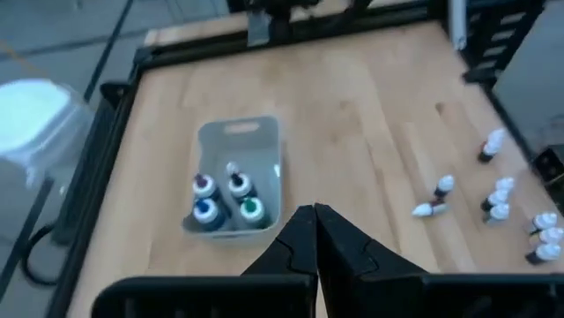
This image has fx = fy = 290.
**Would the point at (505, 189) be more than 30 cm from the camera in this shot?
a: No
b: Yes**
b

**In the actual world, the loose vials at (493, 200) is how far from the tray at (263, 132)?
a: 36.3 cm
b: 51.3 cm**
a

**Estimate depth: the loose vials at (493, 200).
a: 18.5 cm
b: 8.7 cm
c: 39.4 cm
d: 4.1 cm**
c

